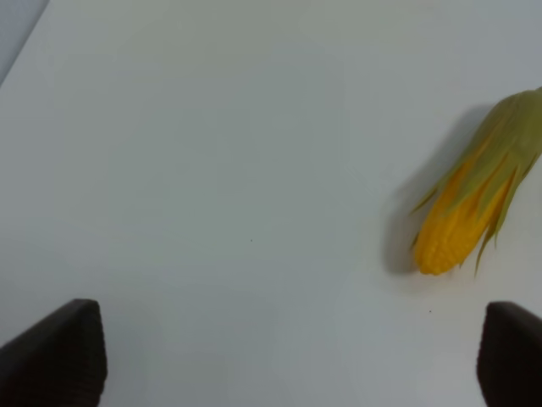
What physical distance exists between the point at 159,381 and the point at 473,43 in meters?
0.398

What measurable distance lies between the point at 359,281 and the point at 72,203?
0.231 meters

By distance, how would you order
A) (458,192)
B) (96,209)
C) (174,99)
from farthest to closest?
(174,99)
(96,209)
(458,192)

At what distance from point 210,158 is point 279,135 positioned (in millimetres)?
63

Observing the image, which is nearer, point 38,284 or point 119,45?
point 38,284

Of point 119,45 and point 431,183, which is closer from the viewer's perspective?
point 431,183

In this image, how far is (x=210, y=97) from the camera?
46.2 cm

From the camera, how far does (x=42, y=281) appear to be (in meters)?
0.374

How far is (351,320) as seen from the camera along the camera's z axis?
367mm

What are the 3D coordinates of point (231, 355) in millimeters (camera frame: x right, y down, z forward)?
(-30, 101, 351)

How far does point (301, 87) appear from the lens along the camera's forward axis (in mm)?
464

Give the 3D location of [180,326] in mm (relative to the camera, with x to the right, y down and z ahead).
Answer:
(-66, 83, 360)

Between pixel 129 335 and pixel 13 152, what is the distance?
0.636 feet

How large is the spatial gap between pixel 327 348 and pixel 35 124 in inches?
12.20

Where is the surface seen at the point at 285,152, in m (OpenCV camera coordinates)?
(0.009, -0.046, 0.436)

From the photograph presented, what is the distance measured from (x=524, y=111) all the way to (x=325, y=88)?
0.164 meters

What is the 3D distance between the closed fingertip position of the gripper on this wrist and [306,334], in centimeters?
24.5

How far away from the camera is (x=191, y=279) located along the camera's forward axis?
37.9 cm

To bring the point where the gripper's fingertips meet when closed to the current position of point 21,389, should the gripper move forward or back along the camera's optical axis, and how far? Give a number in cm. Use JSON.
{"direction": "back", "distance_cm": 3.6}

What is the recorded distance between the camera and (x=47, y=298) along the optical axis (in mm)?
367

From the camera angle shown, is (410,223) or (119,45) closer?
(410,223)

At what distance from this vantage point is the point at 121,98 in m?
0.462

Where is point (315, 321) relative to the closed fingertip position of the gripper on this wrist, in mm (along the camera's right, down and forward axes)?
(25, 52, 242)

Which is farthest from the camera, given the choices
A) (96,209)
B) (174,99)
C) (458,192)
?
(174,99)

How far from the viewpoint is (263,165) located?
430 millimetres

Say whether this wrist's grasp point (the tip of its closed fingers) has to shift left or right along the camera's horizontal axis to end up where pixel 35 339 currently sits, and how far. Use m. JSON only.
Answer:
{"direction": "left", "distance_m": 0.049}

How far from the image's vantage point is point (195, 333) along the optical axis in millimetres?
358
